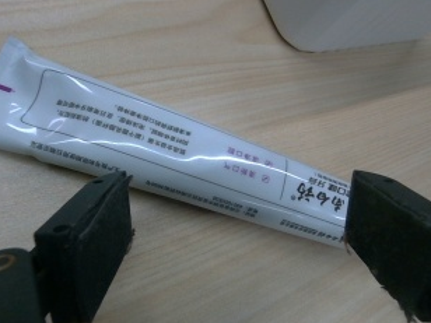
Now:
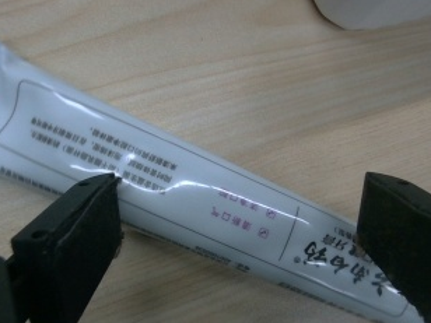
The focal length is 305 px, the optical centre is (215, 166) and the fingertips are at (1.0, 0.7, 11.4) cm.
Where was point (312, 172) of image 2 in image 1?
[288, 151]
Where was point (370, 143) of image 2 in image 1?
[326, 132]
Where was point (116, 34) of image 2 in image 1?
[129, 36]
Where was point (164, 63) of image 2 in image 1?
[168, 61]
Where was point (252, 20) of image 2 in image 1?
[234, 38]
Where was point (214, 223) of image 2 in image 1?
[227, 174]
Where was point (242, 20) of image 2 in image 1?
[227, 37]
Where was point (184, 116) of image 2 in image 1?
[188, 102]
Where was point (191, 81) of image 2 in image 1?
[189, 78]
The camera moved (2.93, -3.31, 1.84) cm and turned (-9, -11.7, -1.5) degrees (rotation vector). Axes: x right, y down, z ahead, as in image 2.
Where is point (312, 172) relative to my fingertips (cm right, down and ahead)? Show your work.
In image 1: (288, 151)
Lens distortion: small
Corrected for the turn = (288, 151) rotated by (9, 11.7, 1.5) degrees = (362, 102)
Parallax in y = 102 - 172 = -70 px
Pixels from centre = 102 - 166 = -64 px
Depth = (focal length * move down - pixels from centre * move ahead) / parallax = (305 * (-3.31) - (-64) * 1.84) / (-70) = (-1009.55 - (-117.76)) / (-70) = -891.79 / (-70) = 12.7 cm
Right of the camera = (x - centre x) * depth / focal length = (312 - 215) * 12.7 / 305 = 4.0 cm
Down from the camera = (y - centre y) * depth / focal length = (172 - 166) * 12.7 / 305 = 0.2 cm
From the fingertips = (right, down, depth) - fingertips = (4.0, 0.2, 12.7) - (1.0, 0.7, 11.4) = (3.0, -0.5, 1.3) cm
Between the fingers? maybe
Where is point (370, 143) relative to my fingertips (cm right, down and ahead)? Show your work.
In image 1: (326, 132)
Lens distortion: small
Corrected for the turn = (326, 132) rotated by (9, 11.7, 1.5) degrees = (410, 80)
Parallax in y = 80 - 143 = -63 px
Pixels from centre = 80 - 166 = -86 px
Depth = (focal length * move down - pixels from centre * move ahead) / parallax = (305 * (-3.31) - (-86) * 1.84) / (-63) = (-1009.55 - (-158.24)) / (-63) = -851.31 / (-63) = 13.5 cm
Right of the camera = (x - centre x) * depth / focal length = (370 - 215) * 13.5 / 305 = 6.9 cm
Down from the camera = (y - centre y) * depth / focal length = (143 - 166) * 13.5 / 305 = -1.0 cm
From the fingertips = (right, down, depth) - fingertips = (6.9, -1.0, 13.5) - (1.0, 0.7, 11.4) = (5.9, -1.7, 2.1) cm
Between the fingers? no
